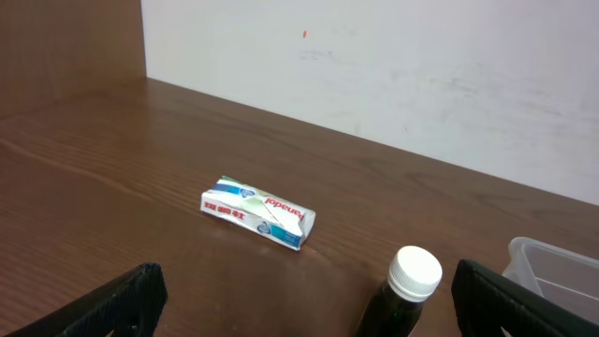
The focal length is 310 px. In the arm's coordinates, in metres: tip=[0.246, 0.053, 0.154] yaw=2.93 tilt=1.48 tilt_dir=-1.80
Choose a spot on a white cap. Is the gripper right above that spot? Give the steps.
White cap: at (415, 270)
Going straight down, the gripper lands: below the image
Gap right in the image ≈ 0.082 m
Gap up in the image ≈ 0.061 m
Image right, in the arm's axes = (cos(yaw), sin(yaw)) = (cos(2.93), sin(2.93)) = (-0.978, 0.210)
Image up, in the arm's axes = (-sin(yaw), cos(yaw)) = (-0.210, -0.978)
Move = gap right × image right + gap up × image up = 0.082 × (-0.978, 0.210) + 0.061 × (-0.210, -0.978) = (-0.093, -0.042) m
New position = tip + move = (0.246, 0.053) + (-0.093, -0.042) = (0.153, 0.011) m
Length of the move = √((-0.093)² + (-0.042)²) = 0.102 m
Lined up (within 0.02 m)? 0.102 ≥ 0.02, so no
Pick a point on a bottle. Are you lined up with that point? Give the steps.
Bottle: at (394, 309)
Going straight down, the gripper lands: below the image
Gap right in the image ≈ 0.078 m
Gap up in the image ≈ 0.052 m
Image right, in the arm's axes = (cos(yaw), sin(yaw)) = (cos(2.93), sin(2.93)) = (-0.978, 0.210)
Image up, in the arm's axes = (-sin(yaw), cos(yaw)) = (-0.210, -0.978)
Move = gap right × image right + gap up × image up = 0.078 × (-0.978, 0.210) + 0.052 × (-0.210, -0.978) = (-0.087, -0.034) m
New position = tip + move = (0.246, 0.053) + (-0.087, -0.034) = (0.159, 0.019) m
Length of the move = √((-0.087)² + (-0.034)²) = 0.093 m
Lined up (within 0.02 m)? 0.093 ≥ 0.02, so no
